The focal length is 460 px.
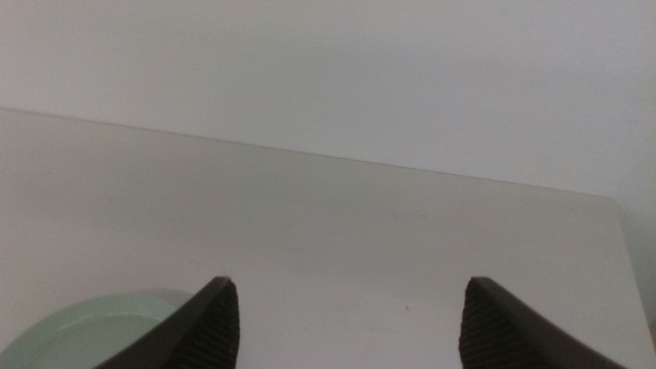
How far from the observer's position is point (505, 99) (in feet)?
1.759

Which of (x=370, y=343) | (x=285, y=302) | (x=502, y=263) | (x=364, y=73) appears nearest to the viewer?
(x=370, y=343)

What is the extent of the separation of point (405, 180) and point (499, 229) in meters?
0.128

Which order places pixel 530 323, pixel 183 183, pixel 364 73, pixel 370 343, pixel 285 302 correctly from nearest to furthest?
1. pixel 530 323
2. pixel 370 343
3. pixel 285 302
4. pixel 364 73
5. pixel 183 183

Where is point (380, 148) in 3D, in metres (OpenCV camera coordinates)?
(0.069, -0.047, 0.612)

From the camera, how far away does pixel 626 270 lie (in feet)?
1.641

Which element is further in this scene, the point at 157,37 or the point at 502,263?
the point at 157,37

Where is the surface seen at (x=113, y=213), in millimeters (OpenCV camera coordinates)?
(-257, 36, 557)

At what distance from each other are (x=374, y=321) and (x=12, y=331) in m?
0.351

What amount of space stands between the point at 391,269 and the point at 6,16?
631mm

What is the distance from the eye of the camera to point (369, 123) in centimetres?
59.4

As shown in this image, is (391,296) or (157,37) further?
(157,37)

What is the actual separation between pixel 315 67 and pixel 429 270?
0.905 feet

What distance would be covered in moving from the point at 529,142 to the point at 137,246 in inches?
18.53

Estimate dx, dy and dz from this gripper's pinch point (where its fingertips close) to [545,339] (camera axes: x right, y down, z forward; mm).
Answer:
(33, -3, -34)

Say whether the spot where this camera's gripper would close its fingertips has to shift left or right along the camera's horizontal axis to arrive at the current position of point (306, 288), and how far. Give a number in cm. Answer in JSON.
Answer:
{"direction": "left", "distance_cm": 2.8}

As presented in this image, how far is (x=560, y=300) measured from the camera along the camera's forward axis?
18.57 inches

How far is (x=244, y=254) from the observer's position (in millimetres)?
508

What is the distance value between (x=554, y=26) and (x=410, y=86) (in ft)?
0.525

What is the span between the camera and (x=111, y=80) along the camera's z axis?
0.662 metres

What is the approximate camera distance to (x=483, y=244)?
0.524m

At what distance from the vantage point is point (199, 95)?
2.091 ft

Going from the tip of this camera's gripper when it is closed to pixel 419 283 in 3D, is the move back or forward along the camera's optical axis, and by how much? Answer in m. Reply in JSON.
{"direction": "forward", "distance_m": 0.365}

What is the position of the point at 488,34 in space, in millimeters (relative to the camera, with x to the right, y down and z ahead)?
(171, -160, 499)

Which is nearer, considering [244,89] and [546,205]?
[546,205]

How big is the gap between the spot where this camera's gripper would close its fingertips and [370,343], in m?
0.339

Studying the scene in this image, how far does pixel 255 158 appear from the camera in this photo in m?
0.630
